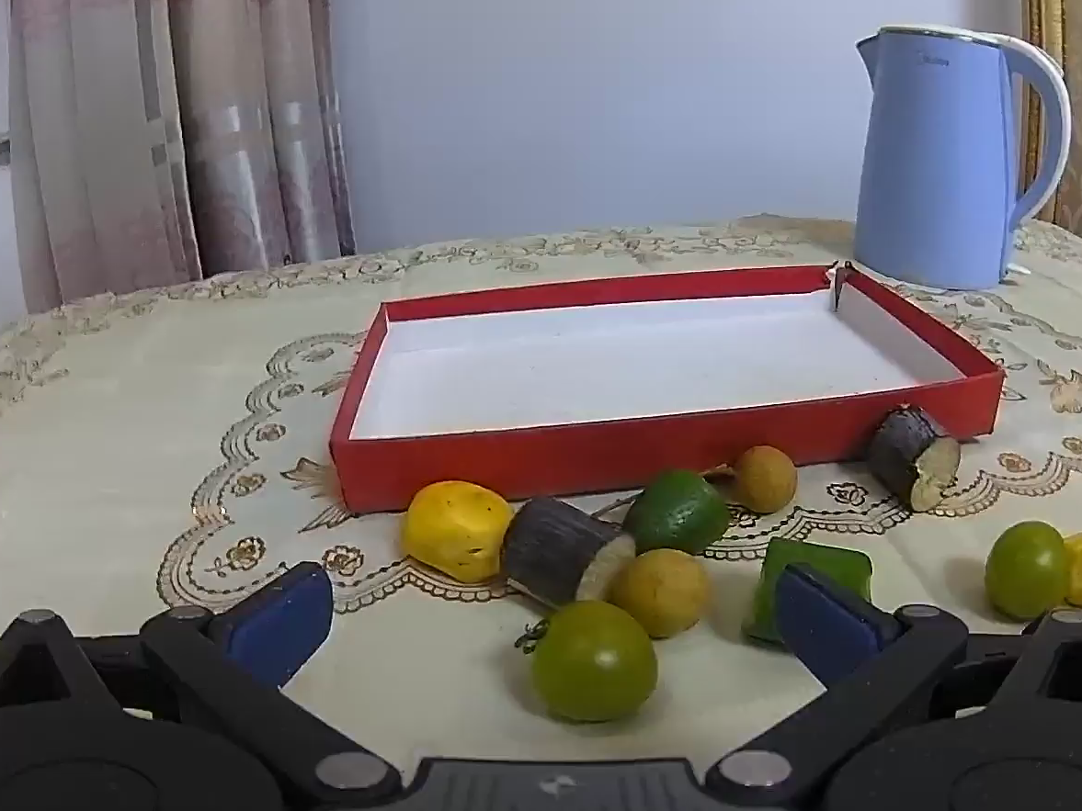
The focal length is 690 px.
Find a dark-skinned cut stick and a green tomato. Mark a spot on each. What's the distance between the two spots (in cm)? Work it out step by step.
Dark-skinned cut stick: at (563, 557), depth ≈ 21.3 cm
Green tomato: at (594, 665), depth ≈ 17.3 cm
Gap in the image plane ≈ 2.3 cm
Depth gap = 21.3 - 17.3 = 4.0 cm
Straight-line distance = √(gap in the image plane² + depth gap²) = √(2.3² + 4.0²) = 4.6 cm
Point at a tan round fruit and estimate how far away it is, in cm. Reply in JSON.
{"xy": [665, 586], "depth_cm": 20.6}
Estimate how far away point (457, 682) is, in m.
0.198
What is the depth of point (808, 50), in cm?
99.8
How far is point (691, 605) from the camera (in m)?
0.206
